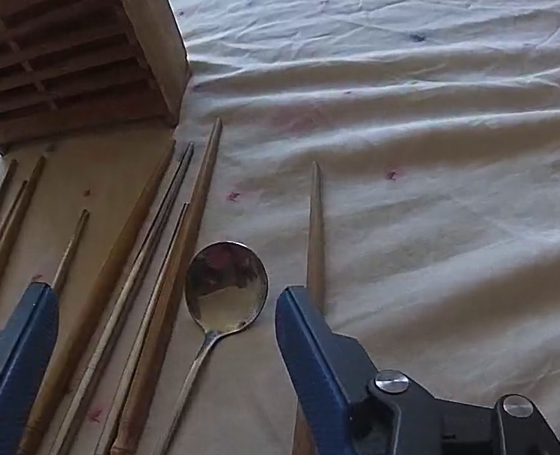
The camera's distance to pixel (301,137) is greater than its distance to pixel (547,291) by 3.0 in.
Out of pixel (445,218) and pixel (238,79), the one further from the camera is pixel (238,79).
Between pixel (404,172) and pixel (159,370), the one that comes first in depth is pixel (159,370).
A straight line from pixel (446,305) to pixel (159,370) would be 4.4 in long.
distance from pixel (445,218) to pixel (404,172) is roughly 1.2 in
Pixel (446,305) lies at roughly 6.5 in from the camera.
